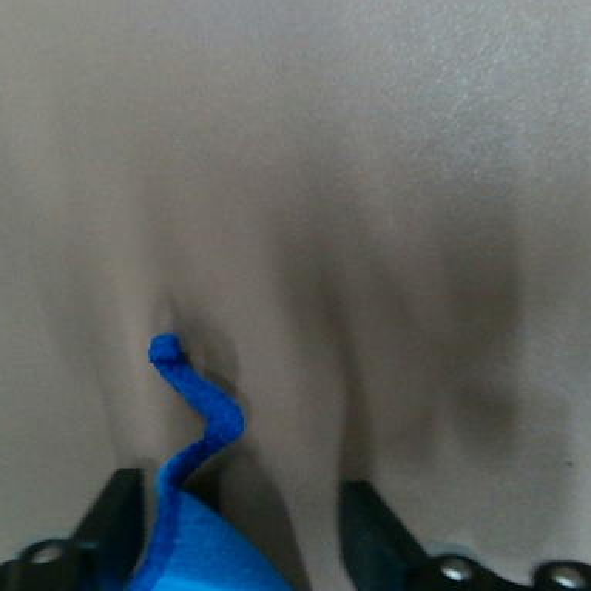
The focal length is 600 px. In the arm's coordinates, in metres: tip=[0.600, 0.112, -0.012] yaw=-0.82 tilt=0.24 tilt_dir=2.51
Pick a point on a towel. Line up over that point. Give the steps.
Towel: pixel (207, 577)
Where the gripper would land: (248, 502)
Offset right in the picture ≈ 0.000 m
Offset up in the picture ≈ -0.001 m
Picture right, in the arm's axes = (cos(yaw), sin(yaw)) = (cos(-0.82), sin(-0.82)) = (0.682, -0.731)
Picture up, in the arm's axes = (-sin(yaw), cos(yaw)) = (0.731, 0.682)
Move = offset right · picture right + offset up · picture up = 0.000 · (0.682, -0.731) + (-0.001) · (0.731, 0.682) = (-0.001, -0.001) m
New position = tip + move = (0.600, 0.112) + (-0.001, -0.001) = (0.599, 0.111) m
Length of the move = √((-0.001)² + (-0.001)²) = 0.001 m
Lined up before moving (within 0.02 m)? 0.001 < 0.02, so yes
